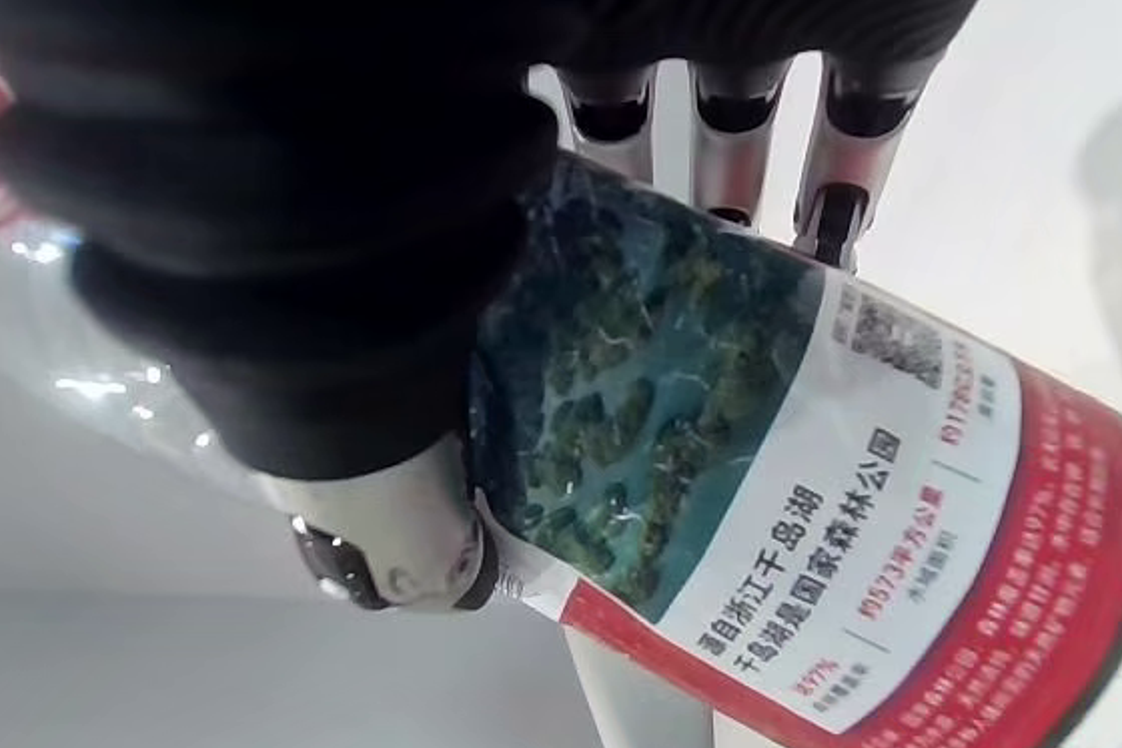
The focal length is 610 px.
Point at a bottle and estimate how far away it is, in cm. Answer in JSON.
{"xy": [848, 522], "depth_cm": 7.0}
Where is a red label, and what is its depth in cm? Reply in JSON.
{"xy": [1030, 646], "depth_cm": 7.0}
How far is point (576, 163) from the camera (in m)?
0.09
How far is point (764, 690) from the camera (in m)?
0.08
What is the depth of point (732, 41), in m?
0.07
